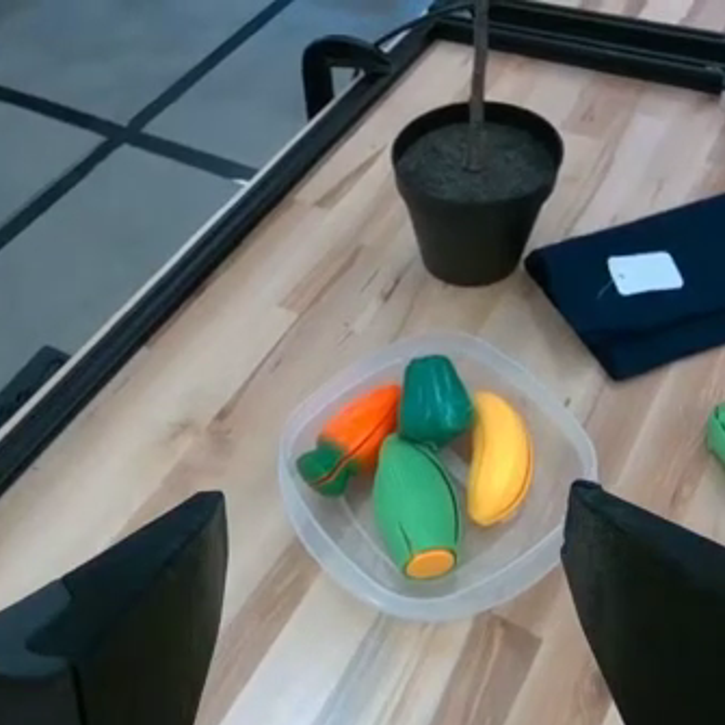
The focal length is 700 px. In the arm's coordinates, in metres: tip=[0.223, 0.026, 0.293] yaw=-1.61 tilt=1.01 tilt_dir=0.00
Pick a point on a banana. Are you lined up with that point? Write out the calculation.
Banana: pixel (503, 451)
Spot straight below the gripper: below the picture
Gap right in the picture ≈ 0.081 m
Gap up in the picture ≈ 0.183 m
Picture right, in the arm's axes = (cos(yaw), sin(yaw)) = (cos(-1.61), sin(-1.61)) = (-0.039, -0.999)
Picture up, in the arm's axes = (-sin(yaw), cos(yaw)) = (0.999, -0.039)
Move = gap right · picture right + gap up · picture up = 0.081 · (-0.039, -0.999) + 0.183 · (0.999, -0.039) = (0.180, -0.088) m
Goal = tip + move = (0.223, 0.026) + (0.180, -0.088) = (0.403, -0.062) m
Length of the move = √(0.180² + (-0.088)²) = 0.200 m
Lined up (within 0.02 m)? 0.200 ≥ 0.02, so no
